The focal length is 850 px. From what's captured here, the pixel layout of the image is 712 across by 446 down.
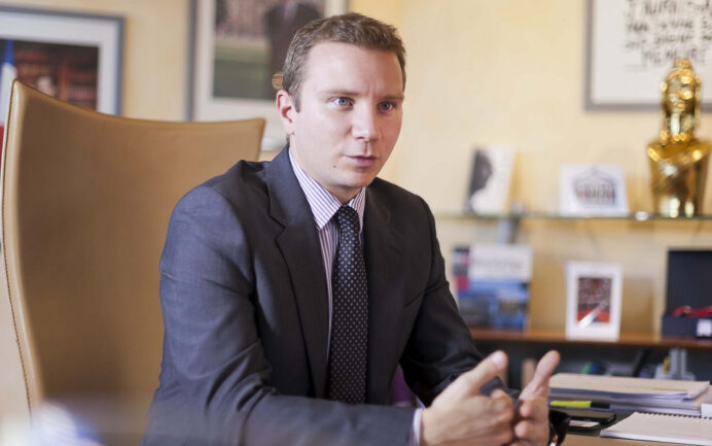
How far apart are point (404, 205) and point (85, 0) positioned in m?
1.89

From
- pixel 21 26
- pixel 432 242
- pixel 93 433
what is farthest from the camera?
pixel 21 26

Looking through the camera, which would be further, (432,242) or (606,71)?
(606,71)

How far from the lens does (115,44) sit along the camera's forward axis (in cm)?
305

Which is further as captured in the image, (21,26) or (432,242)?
(21,26)

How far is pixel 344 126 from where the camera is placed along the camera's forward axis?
137 cm

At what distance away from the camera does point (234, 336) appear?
4.01ft

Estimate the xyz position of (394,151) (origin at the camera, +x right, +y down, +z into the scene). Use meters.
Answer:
(0.15, -0.28, 3.31)

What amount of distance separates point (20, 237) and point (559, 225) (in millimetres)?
2188

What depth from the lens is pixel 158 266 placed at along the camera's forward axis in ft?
4.98

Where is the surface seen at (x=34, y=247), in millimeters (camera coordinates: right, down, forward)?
(-540, 41, 1425)

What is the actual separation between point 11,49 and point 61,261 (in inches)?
68.7

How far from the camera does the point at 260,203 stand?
4.61 ft

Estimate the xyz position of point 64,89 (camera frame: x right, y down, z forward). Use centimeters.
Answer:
(-103, -47, 300)

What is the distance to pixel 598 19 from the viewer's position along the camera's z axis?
123 inches

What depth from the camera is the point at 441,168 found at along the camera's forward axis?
129 inches

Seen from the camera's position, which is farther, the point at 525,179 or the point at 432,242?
the point at 525,179

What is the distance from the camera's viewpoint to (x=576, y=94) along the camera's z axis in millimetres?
3148

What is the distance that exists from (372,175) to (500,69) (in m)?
1.94

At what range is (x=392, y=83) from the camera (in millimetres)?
1386

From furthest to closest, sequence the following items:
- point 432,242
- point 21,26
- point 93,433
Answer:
point 21,26 → point 432,242 → point 93,433

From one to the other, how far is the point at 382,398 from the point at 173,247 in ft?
1.46

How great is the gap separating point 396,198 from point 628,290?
67.1 inches
